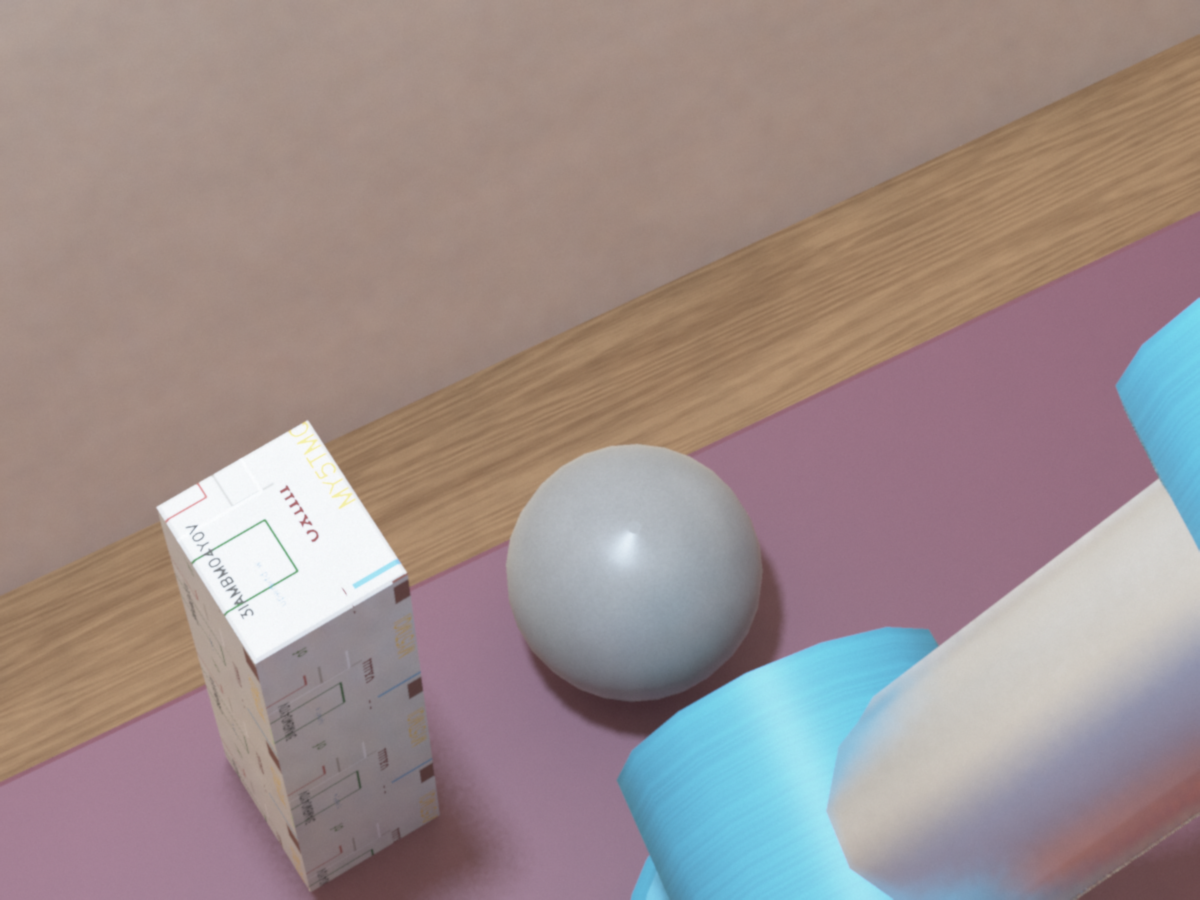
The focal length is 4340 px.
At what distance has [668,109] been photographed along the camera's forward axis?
5.945ft

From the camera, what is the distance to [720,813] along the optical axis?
100.3 centimetres

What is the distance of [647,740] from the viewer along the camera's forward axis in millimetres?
1019

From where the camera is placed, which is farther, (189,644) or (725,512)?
(189,644)

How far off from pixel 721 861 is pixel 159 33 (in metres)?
0.62

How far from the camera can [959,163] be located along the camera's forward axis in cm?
200.2

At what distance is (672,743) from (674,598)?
9.0 centimetres

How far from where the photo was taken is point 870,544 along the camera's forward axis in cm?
116.7

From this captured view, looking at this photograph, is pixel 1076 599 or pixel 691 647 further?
pixel 691 647

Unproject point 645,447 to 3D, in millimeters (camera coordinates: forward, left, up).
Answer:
(1123, -12, 1)

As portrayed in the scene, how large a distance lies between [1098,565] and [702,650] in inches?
7.39

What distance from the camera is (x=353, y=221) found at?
69.28 inches

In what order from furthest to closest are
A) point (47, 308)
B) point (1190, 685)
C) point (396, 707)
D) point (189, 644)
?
point (189, 644) > point (47, 308) > point (396, 707) > point (1190, 685)

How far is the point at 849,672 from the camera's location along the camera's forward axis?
100.7 cm

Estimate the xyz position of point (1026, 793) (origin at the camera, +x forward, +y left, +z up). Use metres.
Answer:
(0.956, -0.094, -0.076)

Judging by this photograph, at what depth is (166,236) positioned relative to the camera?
1689 millimetres

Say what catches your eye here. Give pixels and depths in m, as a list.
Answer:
- box (306, 652): 0.973 m

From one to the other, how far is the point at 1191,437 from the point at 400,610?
0.19 meters
